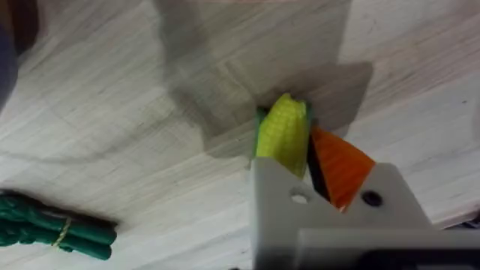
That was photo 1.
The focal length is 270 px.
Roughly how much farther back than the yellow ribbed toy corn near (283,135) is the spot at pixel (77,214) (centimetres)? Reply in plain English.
Estimated 3.2cm.
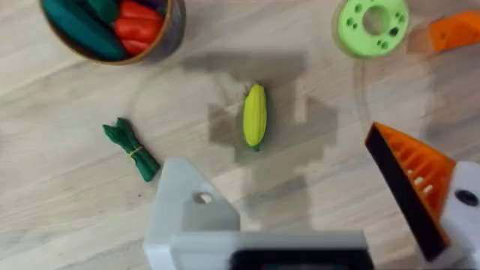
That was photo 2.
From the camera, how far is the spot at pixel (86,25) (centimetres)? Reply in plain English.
It's roughly 31.0cm from the lens.
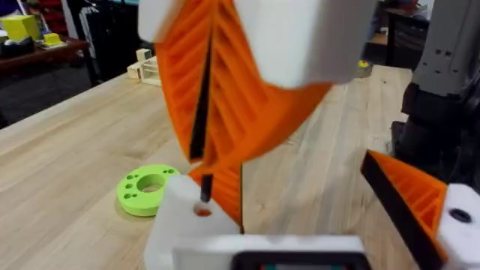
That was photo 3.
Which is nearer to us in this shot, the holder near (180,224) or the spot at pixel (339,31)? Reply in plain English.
The spot at pixel (339,31) sits closer.
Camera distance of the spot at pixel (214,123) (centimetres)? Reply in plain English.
12.0cm.
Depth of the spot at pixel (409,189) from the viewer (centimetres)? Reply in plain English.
About 12.3cm from the camera.
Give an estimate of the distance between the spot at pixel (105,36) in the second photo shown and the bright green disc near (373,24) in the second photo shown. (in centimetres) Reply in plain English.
About 36.9cm, straight-line.
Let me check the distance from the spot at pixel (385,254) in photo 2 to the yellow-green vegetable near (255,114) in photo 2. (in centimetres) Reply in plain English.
That's roughly 29.0cm.
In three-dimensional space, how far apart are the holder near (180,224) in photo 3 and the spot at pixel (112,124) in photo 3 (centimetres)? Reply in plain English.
Best guess: 50.5cm.
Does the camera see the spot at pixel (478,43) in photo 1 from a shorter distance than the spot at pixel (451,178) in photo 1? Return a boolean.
True
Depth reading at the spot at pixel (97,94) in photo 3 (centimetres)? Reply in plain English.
Depth: 66.1cm.
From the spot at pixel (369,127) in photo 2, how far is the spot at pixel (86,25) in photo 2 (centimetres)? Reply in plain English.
They're about 39.9cm apart.
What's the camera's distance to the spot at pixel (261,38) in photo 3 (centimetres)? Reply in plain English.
It's about 8.3cm away.
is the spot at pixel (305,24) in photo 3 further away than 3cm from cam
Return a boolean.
True
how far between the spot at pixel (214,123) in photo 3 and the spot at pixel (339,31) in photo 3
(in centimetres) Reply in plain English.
Around 6.2cm, point to point.
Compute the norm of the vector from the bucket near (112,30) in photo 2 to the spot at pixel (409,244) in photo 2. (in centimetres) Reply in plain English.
I get 51.5cm.
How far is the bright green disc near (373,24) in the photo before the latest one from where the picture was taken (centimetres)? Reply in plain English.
It's about 40.4cm away.
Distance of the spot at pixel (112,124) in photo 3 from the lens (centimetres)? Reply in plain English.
It's roughly 54.7cm from the lens.
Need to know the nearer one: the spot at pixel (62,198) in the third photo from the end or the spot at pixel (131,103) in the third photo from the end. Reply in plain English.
Should be the spot at pixel (131,103) in the third photo from the end.
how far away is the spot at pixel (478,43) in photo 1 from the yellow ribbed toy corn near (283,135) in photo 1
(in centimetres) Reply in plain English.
Close to 12.9cm.
